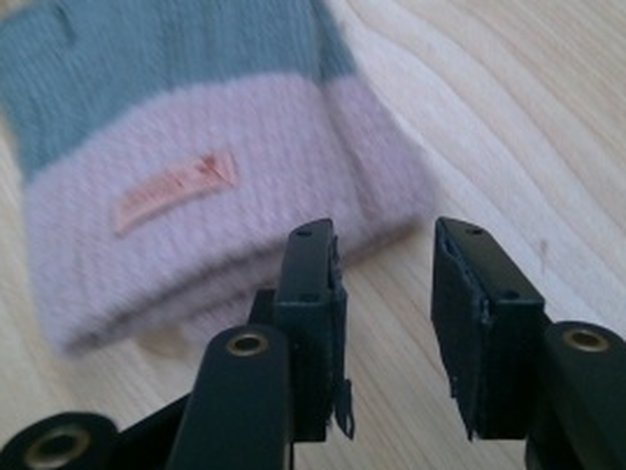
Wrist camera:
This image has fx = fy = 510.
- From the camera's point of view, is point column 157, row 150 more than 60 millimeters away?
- Yes
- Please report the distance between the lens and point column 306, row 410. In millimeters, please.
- About 76 millimeters
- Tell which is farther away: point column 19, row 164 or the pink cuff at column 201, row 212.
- Point column 19, row 164
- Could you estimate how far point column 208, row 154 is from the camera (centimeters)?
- About 13.9 centimeters
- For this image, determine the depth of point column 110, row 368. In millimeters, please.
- About 146 millimeters
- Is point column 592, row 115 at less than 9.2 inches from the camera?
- Yes
